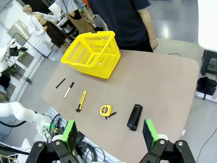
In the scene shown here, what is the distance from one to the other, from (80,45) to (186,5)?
8.822ft

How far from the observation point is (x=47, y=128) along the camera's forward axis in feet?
3.203

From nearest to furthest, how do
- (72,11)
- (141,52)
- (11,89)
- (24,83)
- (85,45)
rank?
(141,52) → (85,45) → (72,11) → (11,89) → (24,83)

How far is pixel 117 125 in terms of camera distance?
58.3 centimetres

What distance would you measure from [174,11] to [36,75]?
14.260 feet

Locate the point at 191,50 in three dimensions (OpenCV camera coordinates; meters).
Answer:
(1.235, -0.500, 1.492)

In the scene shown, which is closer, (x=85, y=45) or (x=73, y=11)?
(x=85, y=45)

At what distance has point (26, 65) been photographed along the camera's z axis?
3.592 meters

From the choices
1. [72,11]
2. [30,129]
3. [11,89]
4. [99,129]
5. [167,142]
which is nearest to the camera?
[167,142]

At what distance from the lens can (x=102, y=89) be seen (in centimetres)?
74.2

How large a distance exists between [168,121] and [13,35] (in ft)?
14.148

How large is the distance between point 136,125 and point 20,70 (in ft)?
14.325

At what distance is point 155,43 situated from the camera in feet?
3.075

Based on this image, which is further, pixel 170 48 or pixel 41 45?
pixel 41 45

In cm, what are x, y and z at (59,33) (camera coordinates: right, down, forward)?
(-94.9, -98.8, 214.3)

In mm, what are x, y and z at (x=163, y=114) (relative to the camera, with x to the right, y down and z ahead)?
(240, 134, 497)

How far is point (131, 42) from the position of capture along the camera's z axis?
0.925 metres

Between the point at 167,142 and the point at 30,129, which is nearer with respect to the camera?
the point at 167,142

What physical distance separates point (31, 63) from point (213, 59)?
4822 millimetres

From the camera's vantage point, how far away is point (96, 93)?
0.751m

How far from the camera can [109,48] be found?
0.654m

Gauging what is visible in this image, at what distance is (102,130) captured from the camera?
0.607m

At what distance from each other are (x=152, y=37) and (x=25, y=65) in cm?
418.6
